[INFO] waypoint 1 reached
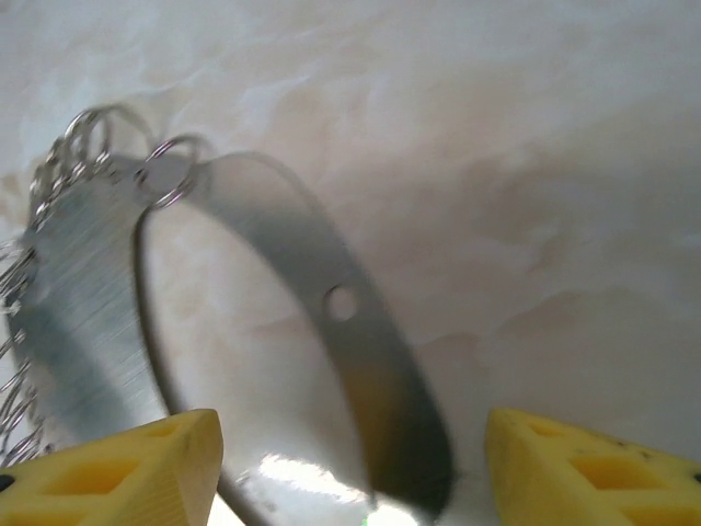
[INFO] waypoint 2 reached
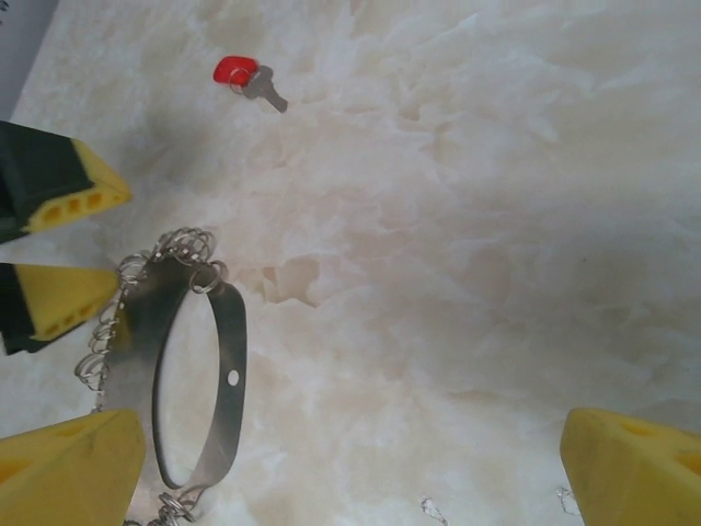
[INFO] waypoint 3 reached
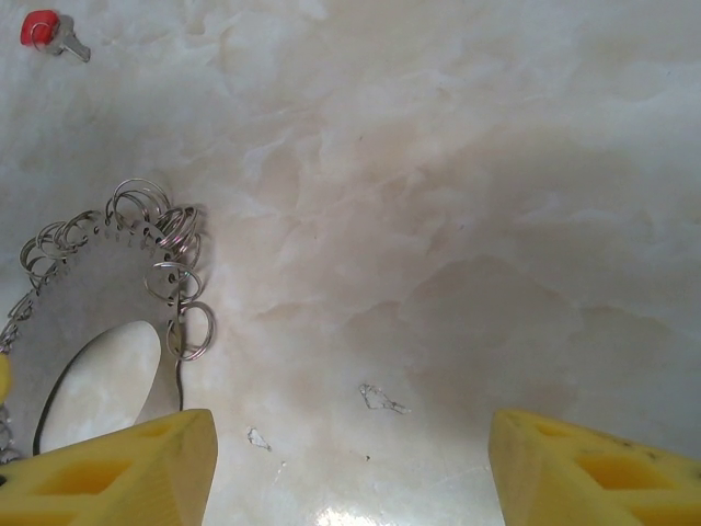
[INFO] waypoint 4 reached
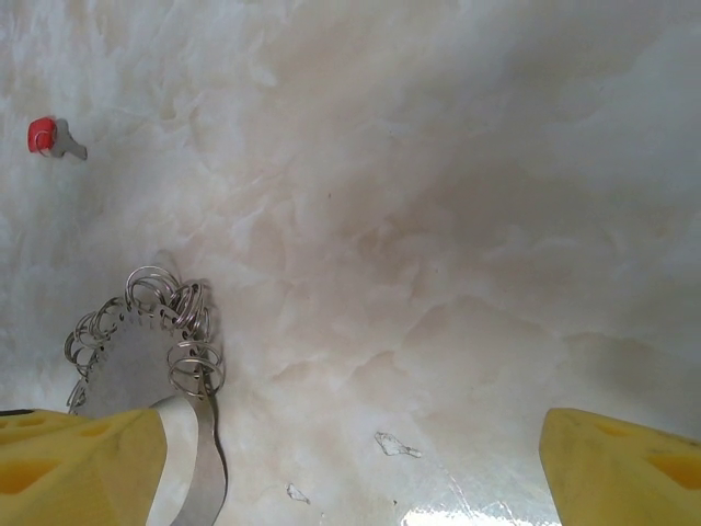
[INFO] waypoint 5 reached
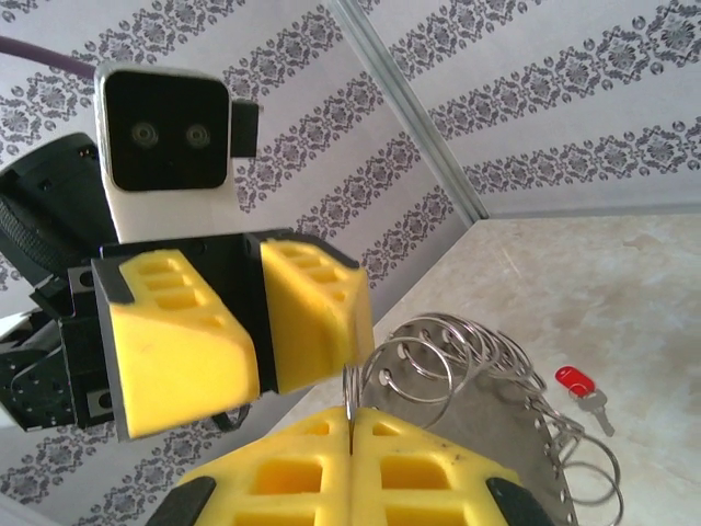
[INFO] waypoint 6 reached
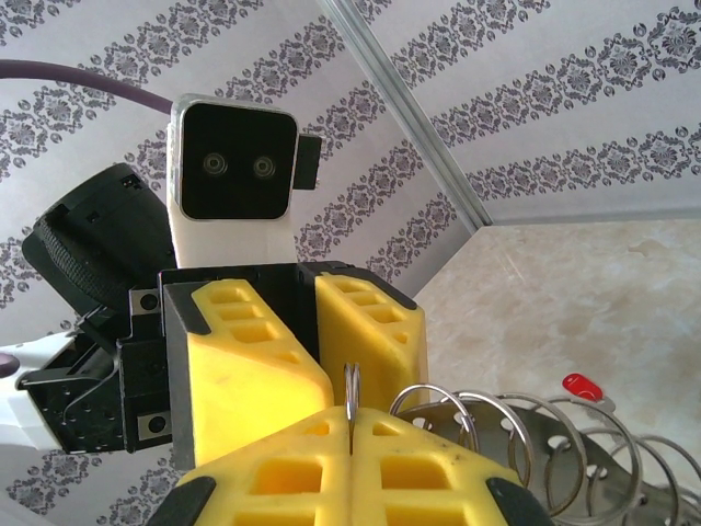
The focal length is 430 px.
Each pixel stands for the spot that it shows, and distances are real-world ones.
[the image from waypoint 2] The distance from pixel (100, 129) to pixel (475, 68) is 35.6cm.
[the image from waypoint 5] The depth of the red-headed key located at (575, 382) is 43.7cm.
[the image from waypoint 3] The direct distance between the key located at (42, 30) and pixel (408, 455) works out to 33.0cm.
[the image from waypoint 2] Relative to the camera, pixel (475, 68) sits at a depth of 21.5cm.
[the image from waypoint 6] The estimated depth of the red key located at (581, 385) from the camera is 43.8cm.
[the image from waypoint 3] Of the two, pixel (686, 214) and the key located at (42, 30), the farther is the key located at (42, 30).
